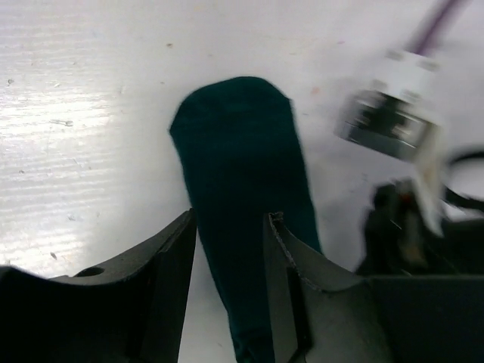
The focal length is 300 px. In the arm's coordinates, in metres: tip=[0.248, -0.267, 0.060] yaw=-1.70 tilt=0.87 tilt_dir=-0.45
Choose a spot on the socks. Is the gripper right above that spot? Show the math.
Socks: at (234, 151)
Going straight down, the gripper lands at: (207, 205)
Offset right in the image ~ 0.018 m
Offset up in the image ~ 0.035 m
Image right, in the arm's axes = (cos(yaw), sin(yaw)) = (cos(-1.70), sin(-1.70)) = (-0.129, -0.992)
Image up, in the arm's axes = (-sin(yaw), cos(yaw)) = (0.992, -0.129)
Move = offset right * image right + offset up * image up = 0.018 * (-0.129, -0.992) + 0.035 * (0.992, -0.129) = (0.032, -0.022) m
New position = tip + move = (0.248, -0.267) + (0.032, -0.022) = (0.280, -0.289) m
Distance to move = sqrt(0.032**2 + (-0.022)**2) = 0.039 m
Lined up (within 0.02 m)? 0.039 >= 0.02, so no
